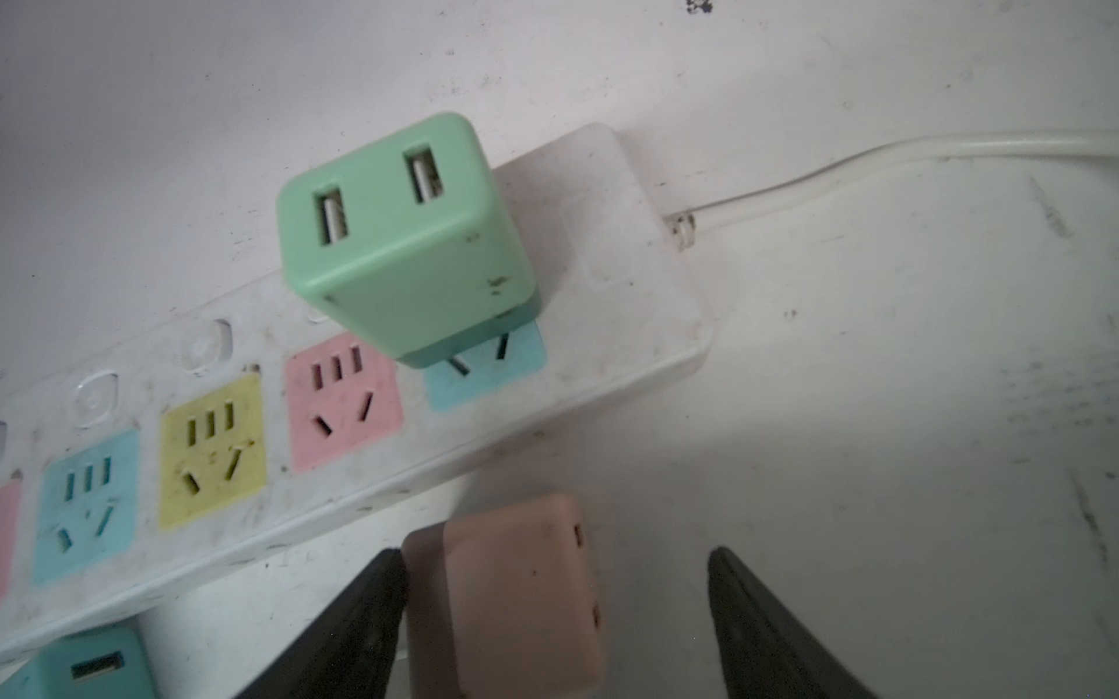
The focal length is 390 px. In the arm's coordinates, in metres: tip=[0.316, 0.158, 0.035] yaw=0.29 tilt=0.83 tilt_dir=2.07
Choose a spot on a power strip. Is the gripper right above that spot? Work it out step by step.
Power strip: pixel (137, 518)
Going straight down, the gripper lands at: (553, 567)
Gap right in the picture ≈ -0.119 m
Gap up in the picture ≈ 0.010 m
Picture right, in the arm's axes = (cos(yaw), sin(yaw)) = (cos(0.29), sin(0.29)) = (0.958, 0.286)
Picture up, in the arm's axes = (-sin(yaw), cos(yaw)) = (-0.286, 0.958)
Move = gap right * picture right + gap up * picture up = -0.119 * (0.958, 0.286) + 0.010 * (-0.286, 0.958) = (-0.117, -0.024) m
New position = tip + move = (0.316, 0.158) + (-0.117, -0.024) = (0.199, 0.134) m
Length of the move = sqrt((-0.117)^2 + (-0.024)^2) = 0.119 m
Lined up (within 0.02 m)? 0.119 >= 0.02, so no
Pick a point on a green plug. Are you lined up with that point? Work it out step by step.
Green plug: pixel (402, 251)
Going straight down, the gripper lands at: (553, 567)
Gap right in the picture ≈ -0.014 m
Gap up in the picture ≈ 0.053 m
Picture right, in the arm's axes = (cos(yaw), sin(yaw)) = (cos(0.29), sin(0.29)) = (0.958, 0.286)
Picture up, in the arm's axes = (-sin(yaw), cos(yaw)) = (-0.286, 0.958)
Move = gap right * picture right + gap up * picture up = -0.014 * (0.958, 0.286) + 0.053 * (-0.286, 0.958) = (-0.029, 0.047) m
New position = tip + move = (0.316, 0.158) + (-0.029, 0.047) = (0.287, 0.205) m
Length of the move = sqrt((-0.029)^2 + 0.047^2) = 0.055 m
Lined up (within 0.02 m)? 0.055 >= 0.02, so no
